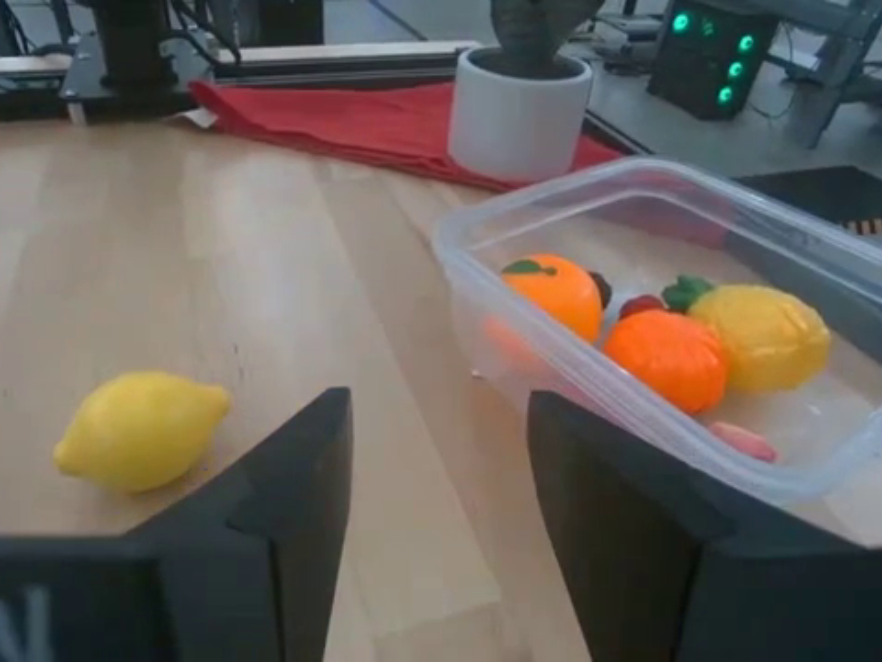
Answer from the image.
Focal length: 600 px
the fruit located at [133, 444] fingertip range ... 14.2 centimeters
